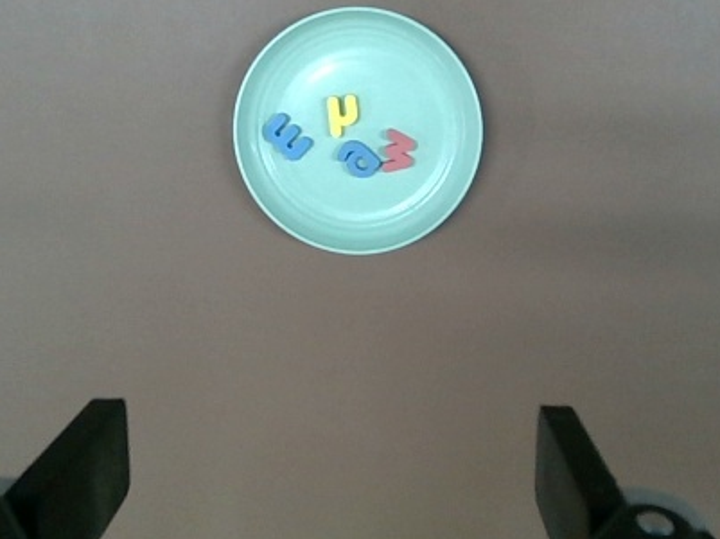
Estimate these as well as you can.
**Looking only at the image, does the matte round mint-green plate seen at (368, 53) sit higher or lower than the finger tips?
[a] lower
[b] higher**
[b]

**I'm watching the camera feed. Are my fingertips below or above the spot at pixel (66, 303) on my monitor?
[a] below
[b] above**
[a]

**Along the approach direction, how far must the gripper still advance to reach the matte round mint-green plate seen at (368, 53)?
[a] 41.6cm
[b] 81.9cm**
[a]

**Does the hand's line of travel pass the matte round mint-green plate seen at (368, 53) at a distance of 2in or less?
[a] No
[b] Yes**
[a]

